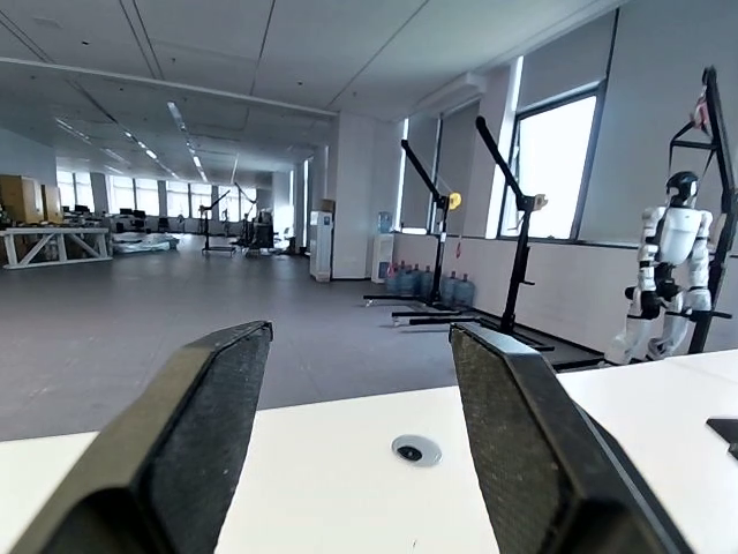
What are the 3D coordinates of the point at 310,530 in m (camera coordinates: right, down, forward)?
(-0.048, 0.189, 0.292)

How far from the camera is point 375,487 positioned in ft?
1.124

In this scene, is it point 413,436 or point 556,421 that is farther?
point 413,436

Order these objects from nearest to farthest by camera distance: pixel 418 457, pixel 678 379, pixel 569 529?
1. pixel 569 529
2. pixel 418 457
3. pixel 678 379

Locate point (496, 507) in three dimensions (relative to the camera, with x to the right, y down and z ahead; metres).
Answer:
(0.026, 0.041, 0.071)

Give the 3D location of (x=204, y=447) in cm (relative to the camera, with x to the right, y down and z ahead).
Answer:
(-3.0, 2.7, 6.5)

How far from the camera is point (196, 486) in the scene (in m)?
0.062

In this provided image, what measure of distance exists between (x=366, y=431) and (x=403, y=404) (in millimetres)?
86

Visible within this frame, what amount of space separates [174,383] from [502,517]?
67 mm

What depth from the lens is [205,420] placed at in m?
0.065

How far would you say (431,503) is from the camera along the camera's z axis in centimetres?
32.7

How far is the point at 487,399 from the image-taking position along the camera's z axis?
76 millimetres

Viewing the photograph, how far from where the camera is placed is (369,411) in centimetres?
47.5

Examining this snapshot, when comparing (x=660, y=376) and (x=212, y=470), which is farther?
(x=660, y=376)

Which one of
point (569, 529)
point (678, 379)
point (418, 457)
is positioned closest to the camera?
point (569, 529)

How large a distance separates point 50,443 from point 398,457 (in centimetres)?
37.2

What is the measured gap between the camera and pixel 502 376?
0.227ft

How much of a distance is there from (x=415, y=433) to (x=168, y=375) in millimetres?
408

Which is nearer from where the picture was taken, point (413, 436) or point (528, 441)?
point (528, 441)

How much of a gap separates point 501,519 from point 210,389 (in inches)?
2.44

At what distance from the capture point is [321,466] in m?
0.366

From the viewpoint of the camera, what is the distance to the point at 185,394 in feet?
0.201

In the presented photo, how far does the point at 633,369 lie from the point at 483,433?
799 mm
